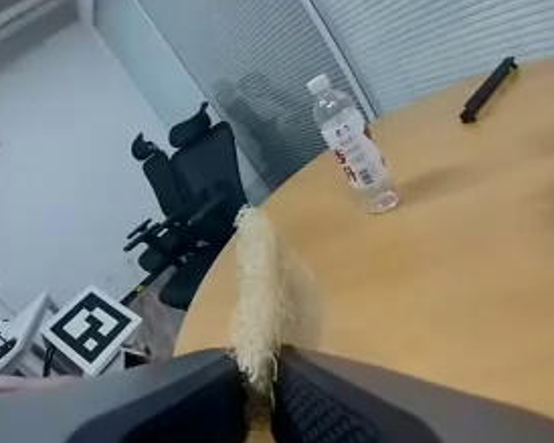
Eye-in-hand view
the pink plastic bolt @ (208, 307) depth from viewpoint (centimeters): Pink plastic bolt not found
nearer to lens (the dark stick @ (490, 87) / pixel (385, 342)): pixel (385, 342)
